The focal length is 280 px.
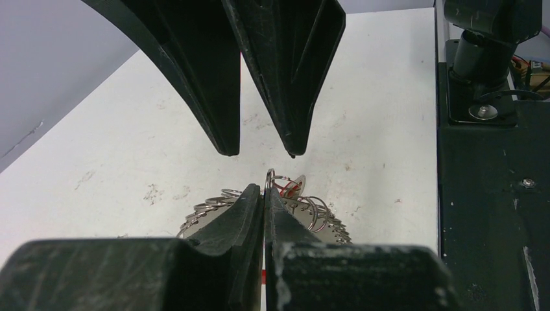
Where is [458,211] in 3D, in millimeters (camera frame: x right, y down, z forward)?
(186, 53, 279)

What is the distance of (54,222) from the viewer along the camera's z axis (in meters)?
0.40

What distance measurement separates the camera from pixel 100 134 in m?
0.52

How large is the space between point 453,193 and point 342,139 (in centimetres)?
14.3

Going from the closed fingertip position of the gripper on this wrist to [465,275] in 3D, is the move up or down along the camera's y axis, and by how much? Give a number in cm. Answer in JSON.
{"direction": "down", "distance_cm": 8.5}

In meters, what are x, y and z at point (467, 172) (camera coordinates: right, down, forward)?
(0.213, 0.015, 0.305)

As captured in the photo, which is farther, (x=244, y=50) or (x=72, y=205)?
(x=72, y=205)

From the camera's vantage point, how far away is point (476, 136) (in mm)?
332

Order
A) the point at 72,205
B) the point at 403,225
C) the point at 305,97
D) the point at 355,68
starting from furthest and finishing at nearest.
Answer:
the point at 355,68 → the point at 72,205 → the point at 403,225 → the point at 305,97

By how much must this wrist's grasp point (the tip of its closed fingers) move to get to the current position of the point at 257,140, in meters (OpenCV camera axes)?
(-0.018, -0.044, 0.263)

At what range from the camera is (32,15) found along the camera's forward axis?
0.55 meters

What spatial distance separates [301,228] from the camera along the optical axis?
3.44 inches

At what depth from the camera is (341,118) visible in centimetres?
40.4

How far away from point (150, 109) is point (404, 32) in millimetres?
500

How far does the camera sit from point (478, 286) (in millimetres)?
235

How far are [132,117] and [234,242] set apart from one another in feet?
1.75

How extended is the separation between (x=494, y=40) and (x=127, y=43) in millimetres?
800

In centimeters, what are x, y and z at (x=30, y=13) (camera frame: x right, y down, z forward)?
(-48.0, -28.7, 54.8)

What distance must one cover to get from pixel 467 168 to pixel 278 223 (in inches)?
11.99

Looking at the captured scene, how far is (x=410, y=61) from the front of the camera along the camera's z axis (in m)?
0.46

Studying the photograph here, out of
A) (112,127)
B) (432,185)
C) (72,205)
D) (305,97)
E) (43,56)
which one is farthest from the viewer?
(43,56)

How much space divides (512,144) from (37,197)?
2.171 ft

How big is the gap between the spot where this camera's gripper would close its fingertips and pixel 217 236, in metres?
0.07

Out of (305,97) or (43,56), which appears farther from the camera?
(43,56)

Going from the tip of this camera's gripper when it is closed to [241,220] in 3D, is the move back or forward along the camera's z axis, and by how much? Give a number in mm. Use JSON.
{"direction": "back", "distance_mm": 56}

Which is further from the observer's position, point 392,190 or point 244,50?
point 392,190

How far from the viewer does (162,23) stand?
0.442 feet
